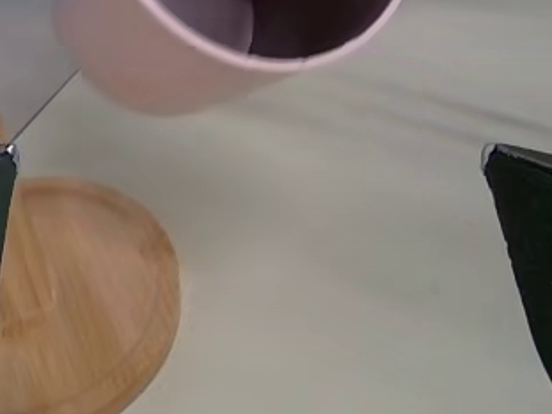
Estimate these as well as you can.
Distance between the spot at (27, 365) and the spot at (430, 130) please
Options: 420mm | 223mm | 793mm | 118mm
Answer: 223mm
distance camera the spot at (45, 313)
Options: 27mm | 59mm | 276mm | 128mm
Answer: 276mm
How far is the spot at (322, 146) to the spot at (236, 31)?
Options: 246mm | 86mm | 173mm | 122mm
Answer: 122mm
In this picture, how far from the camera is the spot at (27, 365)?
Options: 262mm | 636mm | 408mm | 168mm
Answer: 262mm
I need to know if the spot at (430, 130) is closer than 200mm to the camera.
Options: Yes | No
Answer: No
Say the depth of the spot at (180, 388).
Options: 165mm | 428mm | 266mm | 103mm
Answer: 266mm
